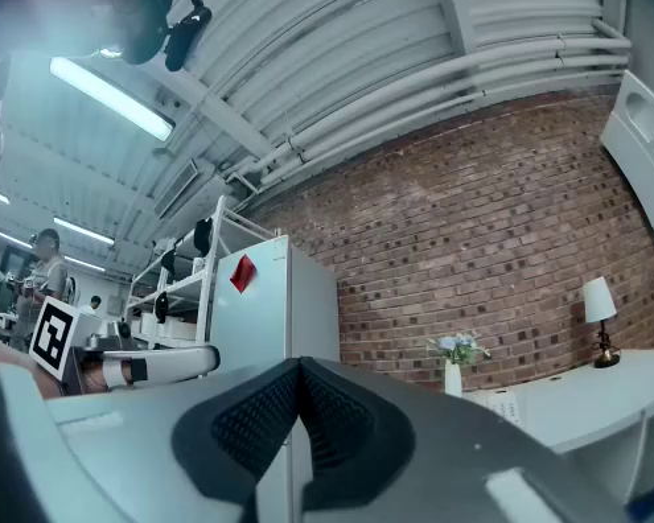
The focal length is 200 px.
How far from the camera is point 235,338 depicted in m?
0.82

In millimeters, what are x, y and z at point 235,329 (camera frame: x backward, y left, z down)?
(-835, 418, 318)

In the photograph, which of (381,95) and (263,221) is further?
(263,221)

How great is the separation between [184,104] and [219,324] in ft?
6.18

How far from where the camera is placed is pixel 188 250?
1.56 meters

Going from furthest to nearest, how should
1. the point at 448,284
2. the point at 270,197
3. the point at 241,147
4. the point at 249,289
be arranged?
1. the point at 270,197
2. the point at 241,147
3. the point at 448,284
4. the point at 249,289

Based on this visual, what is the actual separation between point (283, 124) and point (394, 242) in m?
1.46

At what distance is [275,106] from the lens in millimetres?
1450

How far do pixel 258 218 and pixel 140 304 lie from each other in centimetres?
190.6

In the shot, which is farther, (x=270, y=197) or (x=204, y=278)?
(x=270, y=197)

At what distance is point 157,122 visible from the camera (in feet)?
3.28

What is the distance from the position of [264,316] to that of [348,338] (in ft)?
2.10

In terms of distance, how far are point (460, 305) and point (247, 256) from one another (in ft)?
3.71

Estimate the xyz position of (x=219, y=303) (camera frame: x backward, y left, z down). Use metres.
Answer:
(-0.948, 0.561, 0.222)

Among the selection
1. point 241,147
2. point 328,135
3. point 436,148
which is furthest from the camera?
point 241,147

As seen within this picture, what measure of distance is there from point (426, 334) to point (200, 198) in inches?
99.03

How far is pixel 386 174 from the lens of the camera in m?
1.44

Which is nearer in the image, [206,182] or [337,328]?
[337,328]

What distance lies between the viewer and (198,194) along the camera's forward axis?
194.7 cm

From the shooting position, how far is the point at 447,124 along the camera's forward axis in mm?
1282

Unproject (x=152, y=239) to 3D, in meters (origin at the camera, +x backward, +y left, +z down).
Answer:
(-3.150, 3.505, -0.463)

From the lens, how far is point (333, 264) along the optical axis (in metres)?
1.43

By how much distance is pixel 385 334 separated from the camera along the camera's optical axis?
1111mm
